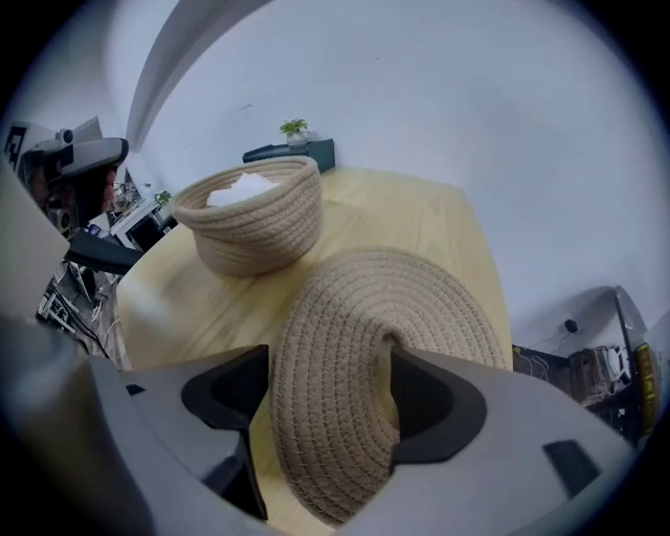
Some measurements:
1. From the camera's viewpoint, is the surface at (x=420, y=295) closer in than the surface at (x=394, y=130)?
yes
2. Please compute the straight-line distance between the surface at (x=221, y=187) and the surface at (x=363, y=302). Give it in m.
roughly 0.259 m
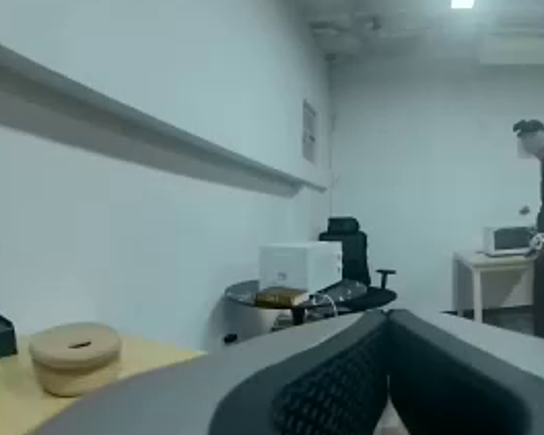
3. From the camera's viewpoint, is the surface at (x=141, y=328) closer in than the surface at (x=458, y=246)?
yes
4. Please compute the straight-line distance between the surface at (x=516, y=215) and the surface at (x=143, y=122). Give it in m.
roughly 3.474 m
